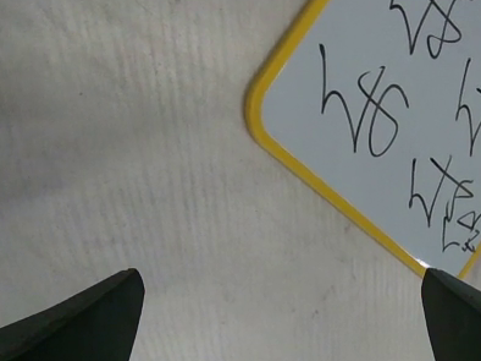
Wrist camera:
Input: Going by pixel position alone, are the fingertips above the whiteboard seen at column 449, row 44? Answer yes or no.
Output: No.
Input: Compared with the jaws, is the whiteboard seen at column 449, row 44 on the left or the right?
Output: right
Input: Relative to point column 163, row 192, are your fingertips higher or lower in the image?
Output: Lower.
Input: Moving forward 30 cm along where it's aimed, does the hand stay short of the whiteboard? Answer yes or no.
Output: No.
